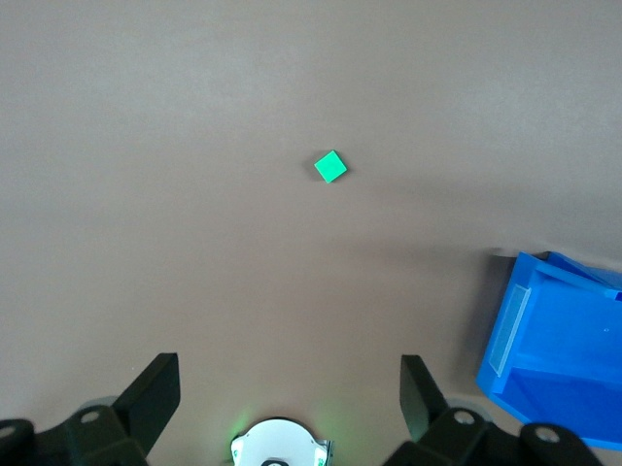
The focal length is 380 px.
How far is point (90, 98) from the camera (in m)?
0.576
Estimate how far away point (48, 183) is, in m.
0.615
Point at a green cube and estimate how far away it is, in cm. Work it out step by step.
Position in the image: (331, 166)
Edges: (322, 155), (339, 178)
Size in pixels = sqrt((339 - 322)^2 + (178 - 155)^2) = 29 px
True size ≈ 4.2 cm
Depth = focal length * true size / size in pixels = 380 * 4.2 / 29 = 55.0 cm
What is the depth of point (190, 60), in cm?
55.7
